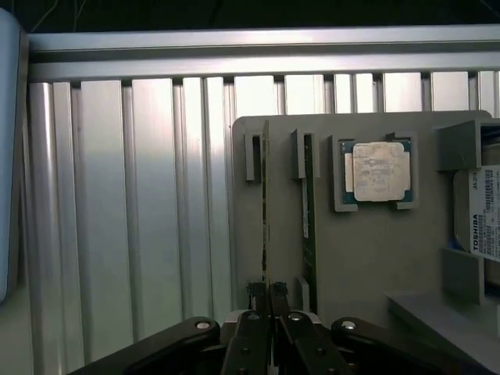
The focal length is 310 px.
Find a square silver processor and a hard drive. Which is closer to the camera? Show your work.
Square silver processor: at (380, 171), depth ≈ 22.2 cm
Hard drive: at (486, 215), depth ≈ 20.0 cm
Compare the depths: 20.0 < 22.2
Closer to the camera: hard drive
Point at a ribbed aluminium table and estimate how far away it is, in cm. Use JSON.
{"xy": [140, 218], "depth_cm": 24.0}
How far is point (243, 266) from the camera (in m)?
0.235
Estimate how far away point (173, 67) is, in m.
0.240
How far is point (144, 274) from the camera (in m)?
0.240
